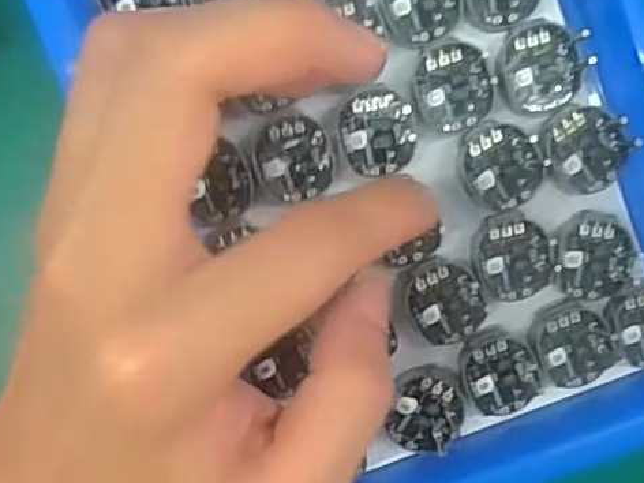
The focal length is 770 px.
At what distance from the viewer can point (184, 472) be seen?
0.165 metres

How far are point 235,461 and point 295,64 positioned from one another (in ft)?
0.287

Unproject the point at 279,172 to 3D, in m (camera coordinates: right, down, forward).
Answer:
(-0.013, -0.021, 0.246)

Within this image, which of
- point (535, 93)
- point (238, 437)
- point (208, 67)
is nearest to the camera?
point (208, 67)

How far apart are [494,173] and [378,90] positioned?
45 mm

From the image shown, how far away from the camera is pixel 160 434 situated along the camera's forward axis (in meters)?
0.158

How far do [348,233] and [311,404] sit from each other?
1.61 inches

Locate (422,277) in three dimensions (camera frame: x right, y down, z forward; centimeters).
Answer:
(3.2, 1.2, 24.5)

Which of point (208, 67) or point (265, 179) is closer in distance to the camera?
point (208, 67)

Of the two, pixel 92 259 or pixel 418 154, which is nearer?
pixel 92 259

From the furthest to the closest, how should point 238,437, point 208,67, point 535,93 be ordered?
point 535,93 > point 238,437 > point 208,67

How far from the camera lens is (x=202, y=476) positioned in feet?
0.549

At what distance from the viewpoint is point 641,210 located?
248 millimetres

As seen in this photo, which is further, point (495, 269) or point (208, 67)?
point (495, 269)

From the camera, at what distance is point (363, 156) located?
24.7cm

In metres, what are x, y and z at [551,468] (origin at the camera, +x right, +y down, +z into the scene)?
(0.074, 0.073, 0.238)

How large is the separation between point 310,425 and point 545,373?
102 mm

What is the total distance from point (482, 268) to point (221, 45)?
126 millimetres

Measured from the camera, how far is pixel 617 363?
0.804 ft

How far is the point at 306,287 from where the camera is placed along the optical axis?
0.164m

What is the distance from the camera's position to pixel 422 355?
0.254 metres

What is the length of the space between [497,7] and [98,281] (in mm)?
153

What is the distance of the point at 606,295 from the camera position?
0.244 meters
